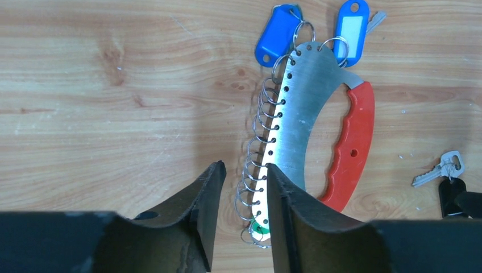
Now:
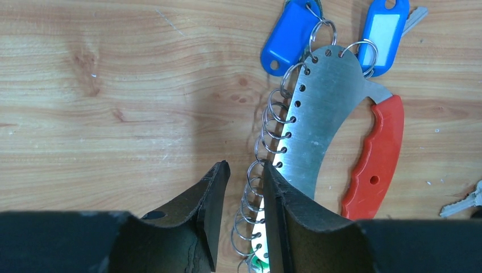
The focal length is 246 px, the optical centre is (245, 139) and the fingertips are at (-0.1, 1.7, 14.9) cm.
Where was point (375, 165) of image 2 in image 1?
[353, 141]
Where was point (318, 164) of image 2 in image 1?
[306, 139]
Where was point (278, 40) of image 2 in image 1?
[268, 38]
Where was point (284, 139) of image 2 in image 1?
[276, 118]
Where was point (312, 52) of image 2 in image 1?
[296, 46]
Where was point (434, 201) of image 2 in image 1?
[406, 173]
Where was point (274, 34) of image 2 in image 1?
[265, 33]
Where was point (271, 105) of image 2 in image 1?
[264, 90]
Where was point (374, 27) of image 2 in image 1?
[344, 27]
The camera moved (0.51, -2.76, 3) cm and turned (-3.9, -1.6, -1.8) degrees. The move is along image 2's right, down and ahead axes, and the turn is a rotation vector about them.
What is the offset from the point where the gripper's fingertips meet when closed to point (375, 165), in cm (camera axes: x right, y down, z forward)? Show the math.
In image 1: (353, 141)
Lens distortion: small
Without the rotation = (353, 141) rotated by (3.9, 1.6, 1.8) degrees = (362, 128)
Shift in y = 128 - 165 = -37 px
Pixels from centre = 128 - 139 = -11 px
Depth = (focal length * move down - pixels from centre * move ahead) / shift = (246 * (-2.76) - (-11) * 3) / (-37) = (-678.96 - (-33)) / (-37) = -645.96 / (-37) = 17.5 cm
Right of the camera = (x - centre x) * depth / focal length = (375 - 245) * 17.5 / 246 = 9.2 cm
Down from the camera = (y - centre y) * depth / focal length = (165 - 139) * 17.5 / 246 = 1.8 cm
From the fingertips = (right, down, depth) - fingertips = (9.2, 1.8, 17.5) - (-0.1, 1.7, 14.9) = (9.3, 0.1, 2.6) cm
Between the fingers? no
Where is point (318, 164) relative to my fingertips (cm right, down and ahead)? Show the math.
In image 1: (306, 139)
Lens distortion: small
Without the rotation = (306, 139) rotated by (3.9, 1.6, 1.8) degrees = (314, 124)
Shift in y = 124 - 164 = -40 px
Pixels from centre = 124 - 139 = -15 px
Depth = (focal length * move down - pixels from centre * move ahead) / shift = (246 * (-2.76) - (-15) * 3) / (-40) = (-678.96 - (-45)) / (-40) = -633.96 / (-40) = 15.8 cm
Right of the camera = (x - centre x) * depth / focal length = (318 - 245) * 15.8 / 246 = 4.7 cm
Down from the camera = (y - centre y) * depth / focal length = (164 - 139) * 15.8 / 246 = 1.6 cm
From the fingertips = (right, down, depth) - fingertips = (4.7, 1.6, 15.8) - (-0.1, 1.7, 14.9) = (4.8, -0.1, 0.9) cm
Between the fingers? maybe
